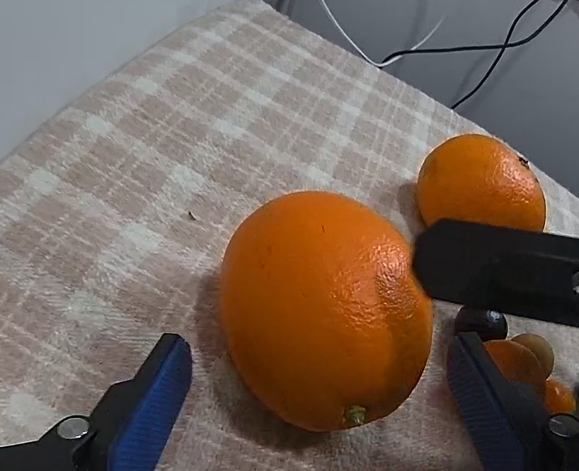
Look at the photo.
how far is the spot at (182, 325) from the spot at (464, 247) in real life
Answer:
9cm.
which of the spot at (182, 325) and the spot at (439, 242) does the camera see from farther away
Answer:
The spot at (182, 325).
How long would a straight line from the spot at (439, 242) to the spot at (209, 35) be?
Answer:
23cm.
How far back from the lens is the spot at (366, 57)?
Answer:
48cm.
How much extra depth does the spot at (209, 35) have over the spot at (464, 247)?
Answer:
17cm.
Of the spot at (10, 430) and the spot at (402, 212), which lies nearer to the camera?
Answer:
The spot at (10, 430).
